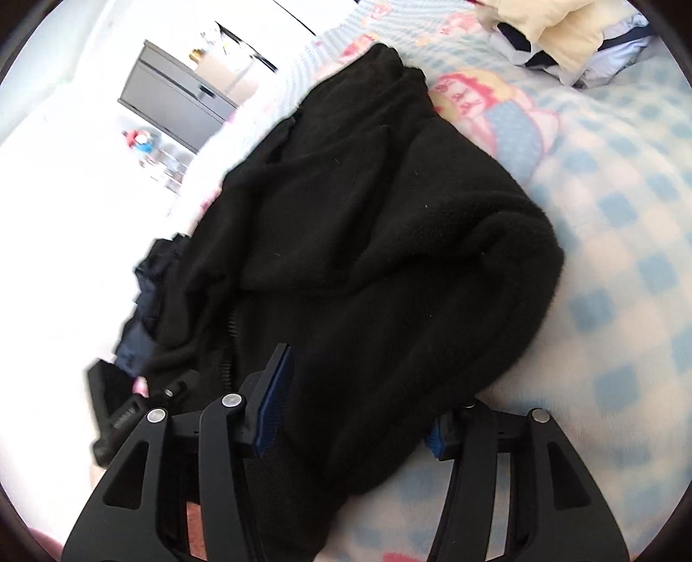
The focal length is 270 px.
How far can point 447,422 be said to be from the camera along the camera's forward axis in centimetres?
7.8

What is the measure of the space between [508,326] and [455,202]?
50 mm

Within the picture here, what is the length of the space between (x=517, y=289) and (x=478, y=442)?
0.053 m

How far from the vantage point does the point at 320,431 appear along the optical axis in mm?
117

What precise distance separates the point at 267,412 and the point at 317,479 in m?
0.059

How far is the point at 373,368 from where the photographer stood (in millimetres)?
111

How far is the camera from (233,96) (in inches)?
71.08

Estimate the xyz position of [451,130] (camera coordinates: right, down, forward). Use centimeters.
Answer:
(6.4, -9.5, 13.5)

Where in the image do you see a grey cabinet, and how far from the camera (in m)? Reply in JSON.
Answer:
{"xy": [172, 100], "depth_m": 1.765}

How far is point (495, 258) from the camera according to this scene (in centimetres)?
8.6

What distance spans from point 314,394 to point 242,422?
5.3 cm

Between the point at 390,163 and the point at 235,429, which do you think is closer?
the point at 235,429

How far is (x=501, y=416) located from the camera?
0.072 meters

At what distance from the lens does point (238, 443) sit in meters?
0.066

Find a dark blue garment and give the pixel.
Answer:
(143,311)

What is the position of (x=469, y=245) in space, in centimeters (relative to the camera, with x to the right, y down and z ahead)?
(4.7, -1.5, 9.3)

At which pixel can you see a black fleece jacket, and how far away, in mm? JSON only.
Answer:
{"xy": [368, 225], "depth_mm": 151}

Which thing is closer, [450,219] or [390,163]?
[450,219]

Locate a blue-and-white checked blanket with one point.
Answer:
[606, 259]

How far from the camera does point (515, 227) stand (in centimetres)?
7.9

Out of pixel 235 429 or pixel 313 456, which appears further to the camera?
pixel 313 456
